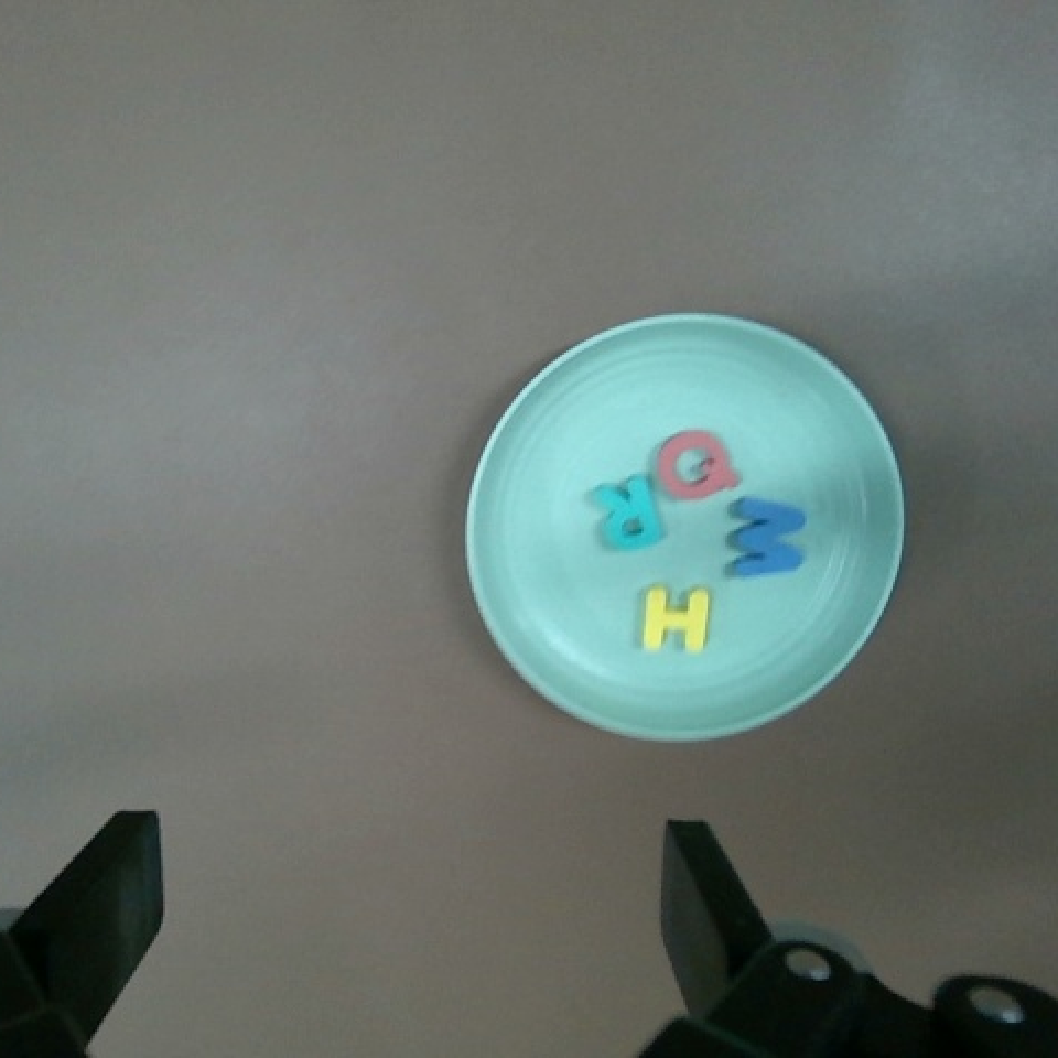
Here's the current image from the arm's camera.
Question: how wide would u say the round pale green plate at (560, 594) is
A) 54.4 cm B) 32.9 cm C) 90.1 cm D) 19.9 cm
Answer: D)

